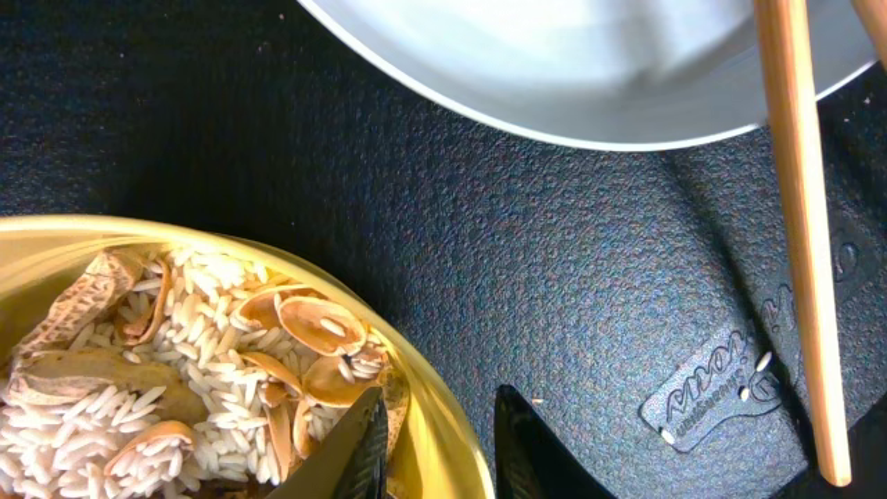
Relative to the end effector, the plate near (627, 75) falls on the right.
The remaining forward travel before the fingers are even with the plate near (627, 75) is 48 mm.
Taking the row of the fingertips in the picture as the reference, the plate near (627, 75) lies above it.
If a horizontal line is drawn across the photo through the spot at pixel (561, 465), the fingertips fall above it.
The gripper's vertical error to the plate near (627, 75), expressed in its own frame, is 62 mm up.
